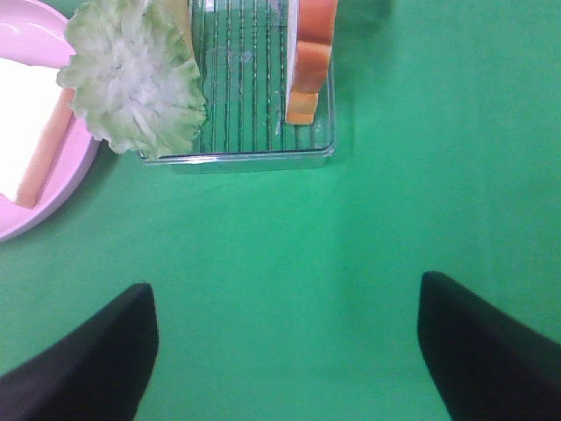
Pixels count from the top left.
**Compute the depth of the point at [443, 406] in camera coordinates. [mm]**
275 mm

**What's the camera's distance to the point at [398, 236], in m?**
0.305 m

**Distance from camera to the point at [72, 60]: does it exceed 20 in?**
no

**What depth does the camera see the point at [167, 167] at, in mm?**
340 mm

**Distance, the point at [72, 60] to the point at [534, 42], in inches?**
12.8 in

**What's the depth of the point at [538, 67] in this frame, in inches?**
12.9 in

